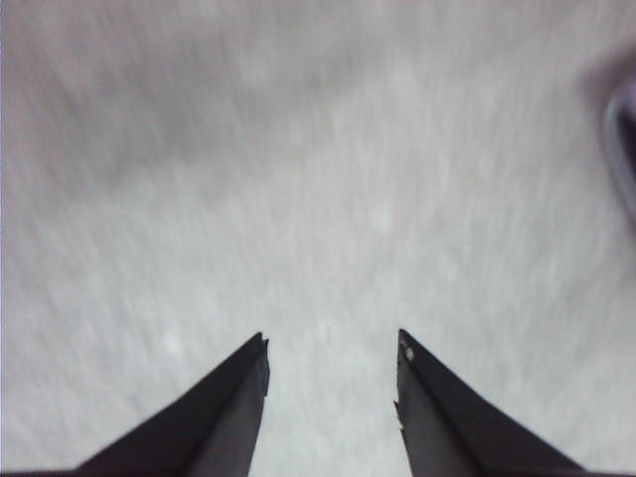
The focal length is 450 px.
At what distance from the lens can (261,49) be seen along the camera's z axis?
0.192m

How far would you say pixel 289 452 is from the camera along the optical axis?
0.264 m

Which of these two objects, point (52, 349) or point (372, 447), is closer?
point (52, 349)

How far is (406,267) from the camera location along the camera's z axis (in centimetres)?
22.7

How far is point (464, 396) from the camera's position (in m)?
0.092

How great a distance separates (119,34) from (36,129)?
0.058m

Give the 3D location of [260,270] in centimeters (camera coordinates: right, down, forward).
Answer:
(-3.5, 1.7, 22.6)

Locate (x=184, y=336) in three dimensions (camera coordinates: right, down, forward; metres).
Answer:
(-0.077, 0.052, 0.237)

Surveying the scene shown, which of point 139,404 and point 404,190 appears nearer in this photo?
point 404,190

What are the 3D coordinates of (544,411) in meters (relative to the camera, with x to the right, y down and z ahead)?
(0.121, 0.099, 0.259)

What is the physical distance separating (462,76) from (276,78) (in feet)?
0.265

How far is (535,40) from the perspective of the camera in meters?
0.193

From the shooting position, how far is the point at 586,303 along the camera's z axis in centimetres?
23.6

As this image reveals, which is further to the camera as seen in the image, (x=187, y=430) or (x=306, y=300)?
(x=306, y=300)

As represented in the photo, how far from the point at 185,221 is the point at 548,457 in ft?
0.600

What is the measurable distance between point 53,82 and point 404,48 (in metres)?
0.152

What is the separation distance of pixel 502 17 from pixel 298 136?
0.099m

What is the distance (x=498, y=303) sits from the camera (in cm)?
23.5

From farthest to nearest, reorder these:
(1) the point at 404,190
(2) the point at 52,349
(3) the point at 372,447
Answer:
1. (3) the point at 372,447
2. (2) the point at 52,349
3. (1) the point at 404,190

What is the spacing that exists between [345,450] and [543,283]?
14.6 cm

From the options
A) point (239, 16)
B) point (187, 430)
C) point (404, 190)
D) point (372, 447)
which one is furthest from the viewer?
point (372, 447)

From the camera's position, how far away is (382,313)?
0.235m

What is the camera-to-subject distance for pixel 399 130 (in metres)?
0.204
